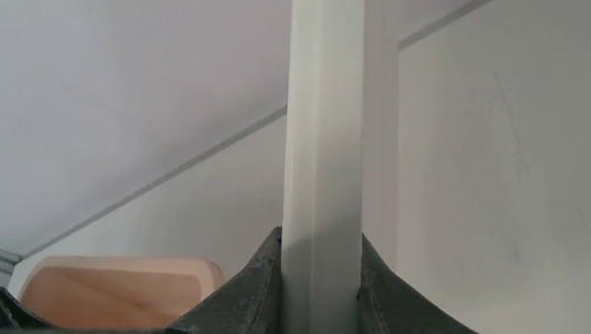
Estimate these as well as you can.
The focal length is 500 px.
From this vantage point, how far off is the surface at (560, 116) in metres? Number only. 0.368
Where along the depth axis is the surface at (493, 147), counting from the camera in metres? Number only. 0.392
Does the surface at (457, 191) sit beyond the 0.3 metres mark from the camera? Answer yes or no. yes
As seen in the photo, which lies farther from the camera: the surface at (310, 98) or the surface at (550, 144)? surface at (550, 144)
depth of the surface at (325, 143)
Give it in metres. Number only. 0.104
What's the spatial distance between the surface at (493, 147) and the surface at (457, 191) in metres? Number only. 0.045
